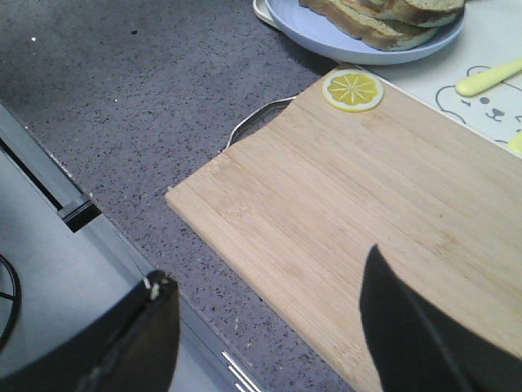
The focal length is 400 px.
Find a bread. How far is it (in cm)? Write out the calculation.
Position in the image: (418, 12)
Edge pixels: (364, 13), (461, 13)
Size in pixels = 461 - 364 = 97 px
Physical size: about 9.8 cm
Depth = focal length * physical size / size in pixels = 400 * 9.8 / 97 = 40.4 cm
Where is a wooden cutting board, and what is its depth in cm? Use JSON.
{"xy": [329, 183], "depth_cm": 33.4}
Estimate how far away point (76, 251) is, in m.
1.245
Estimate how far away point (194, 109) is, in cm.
40.8
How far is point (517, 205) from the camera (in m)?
0.319
